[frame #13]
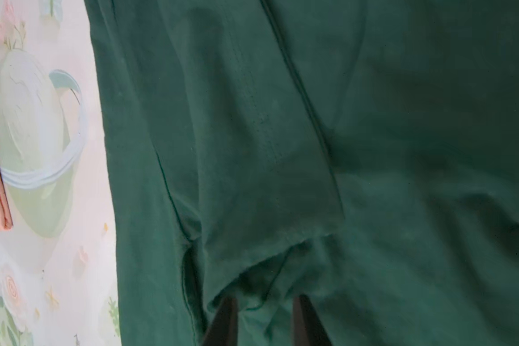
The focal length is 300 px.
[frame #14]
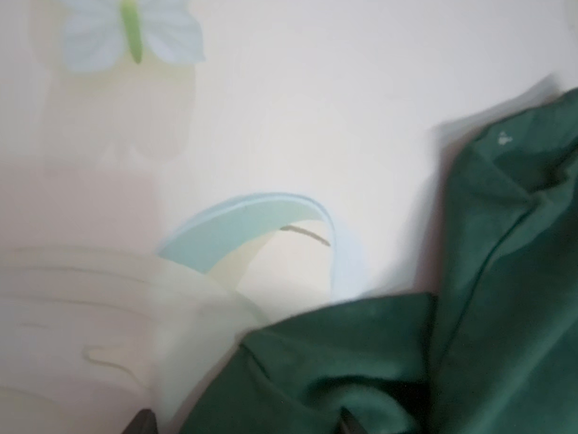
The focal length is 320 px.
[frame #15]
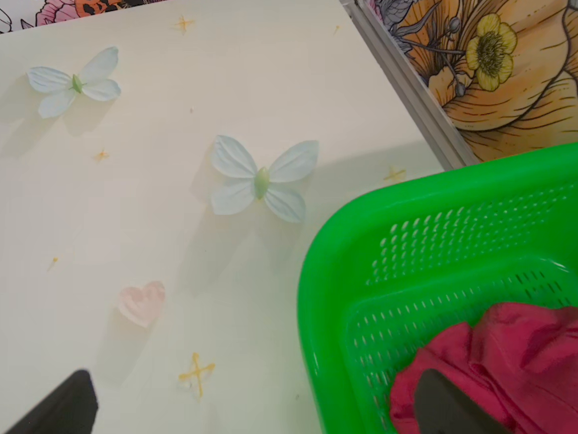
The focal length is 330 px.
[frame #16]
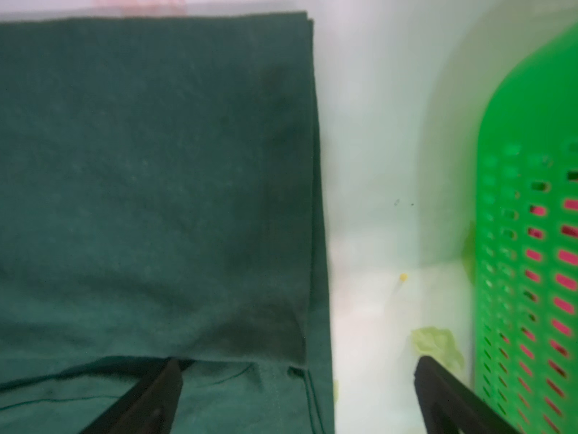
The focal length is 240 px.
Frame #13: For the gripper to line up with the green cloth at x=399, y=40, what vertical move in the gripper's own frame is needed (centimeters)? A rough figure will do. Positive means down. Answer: -7
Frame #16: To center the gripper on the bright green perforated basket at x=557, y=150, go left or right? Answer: right
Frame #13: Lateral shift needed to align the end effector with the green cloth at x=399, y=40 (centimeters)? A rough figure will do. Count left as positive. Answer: -5
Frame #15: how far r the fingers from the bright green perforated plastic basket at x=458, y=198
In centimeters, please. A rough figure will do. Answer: 16
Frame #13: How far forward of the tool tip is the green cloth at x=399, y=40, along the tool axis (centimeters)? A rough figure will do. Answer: 6
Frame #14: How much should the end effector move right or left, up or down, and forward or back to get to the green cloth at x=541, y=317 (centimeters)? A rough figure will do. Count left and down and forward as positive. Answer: -9, -2, +2
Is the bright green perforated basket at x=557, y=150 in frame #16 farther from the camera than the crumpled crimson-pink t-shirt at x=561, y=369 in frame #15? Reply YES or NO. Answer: NO
